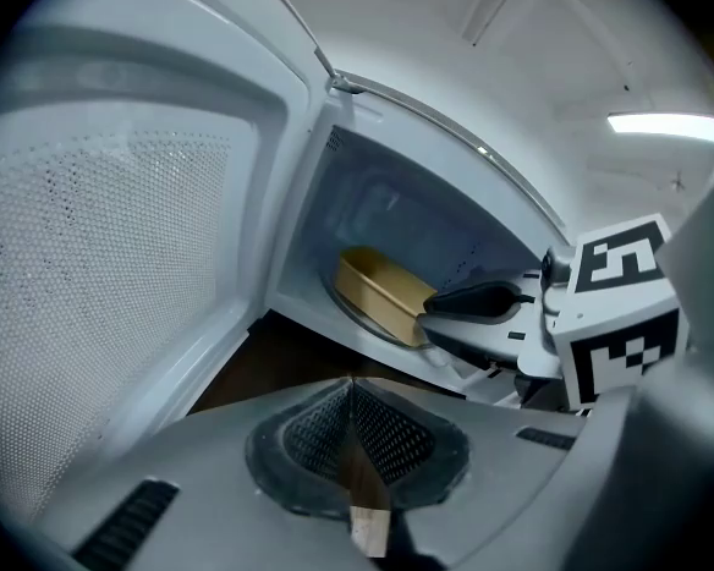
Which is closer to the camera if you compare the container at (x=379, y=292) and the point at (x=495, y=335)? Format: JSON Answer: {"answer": "point at (x=495, y=335)"}
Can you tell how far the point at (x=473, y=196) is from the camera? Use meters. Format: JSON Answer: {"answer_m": 0.122}
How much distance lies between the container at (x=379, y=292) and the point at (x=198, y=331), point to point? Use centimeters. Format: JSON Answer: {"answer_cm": 17.3}
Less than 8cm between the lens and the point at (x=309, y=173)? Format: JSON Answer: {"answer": false}
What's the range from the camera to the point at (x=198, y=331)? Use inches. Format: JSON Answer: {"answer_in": 4.2}
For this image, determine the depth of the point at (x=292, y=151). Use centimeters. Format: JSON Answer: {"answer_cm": 10.1}
